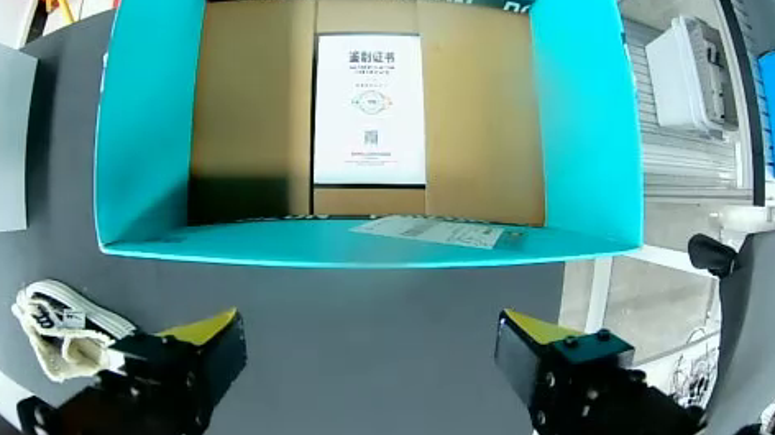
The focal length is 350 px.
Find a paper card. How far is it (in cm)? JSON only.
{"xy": [368, 119], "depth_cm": 34.7}
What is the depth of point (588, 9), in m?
0.228
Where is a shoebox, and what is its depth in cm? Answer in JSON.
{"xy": [284, 146], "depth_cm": 34.6}
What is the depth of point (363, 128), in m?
0.347
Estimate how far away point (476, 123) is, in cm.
34.6
